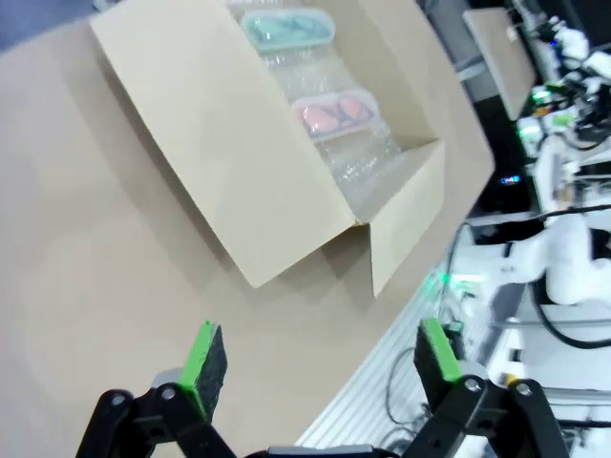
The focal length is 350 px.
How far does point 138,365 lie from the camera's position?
0.301m

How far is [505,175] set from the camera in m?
2.134

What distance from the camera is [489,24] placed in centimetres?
166.0

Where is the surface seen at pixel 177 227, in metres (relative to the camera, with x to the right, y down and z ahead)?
(-0.133, -0.007, 0.344)

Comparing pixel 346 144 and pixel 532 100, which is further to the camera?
pixel 532 100

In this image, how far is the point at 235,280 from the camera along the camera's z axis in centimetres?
37.9

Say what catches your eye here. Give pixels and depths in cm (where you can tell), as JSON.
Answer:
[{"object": "mint-green glasses case", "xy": [284, 28]}, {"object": "pale pink case", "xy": [330, 114], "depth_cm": 47.0}, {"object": "open brown cardboard box", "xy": [209, 143], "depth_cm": 30.6}]

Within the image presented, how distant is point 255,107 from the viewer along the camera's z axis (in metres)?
0.311

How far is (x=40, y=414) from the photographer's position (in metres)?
0.228

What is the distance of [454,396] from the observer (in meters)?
0.091

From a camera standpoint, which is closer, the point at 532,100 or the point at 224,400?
the point at 224,400

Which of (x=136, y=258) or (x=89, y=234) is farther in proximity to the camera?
(x=136, y=258)

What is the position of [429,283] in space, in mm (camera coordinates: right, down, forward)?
(322, 129, 856)

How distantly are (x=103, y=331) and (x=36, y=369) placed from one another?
8.3cm

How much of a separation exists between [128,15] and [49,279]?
26.8cm

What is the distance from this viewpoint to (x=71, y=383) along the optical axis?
0.255 metres

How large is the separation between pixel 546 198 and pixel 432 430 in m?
2.229

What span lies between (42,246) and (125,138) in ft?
0.455
